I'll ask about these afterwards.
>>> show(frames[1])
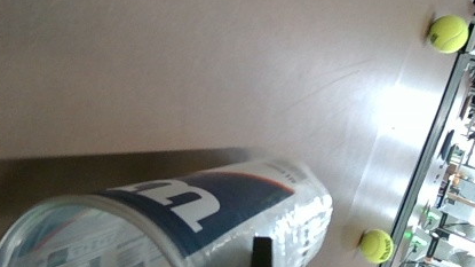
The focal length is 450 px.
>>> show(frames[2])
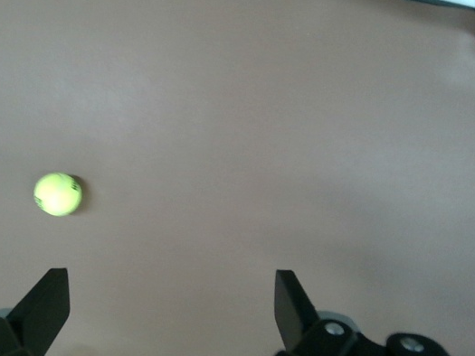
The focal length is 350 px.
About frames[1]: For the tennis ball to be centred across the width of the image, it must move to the left.
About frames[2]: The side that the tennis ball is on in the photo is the left.
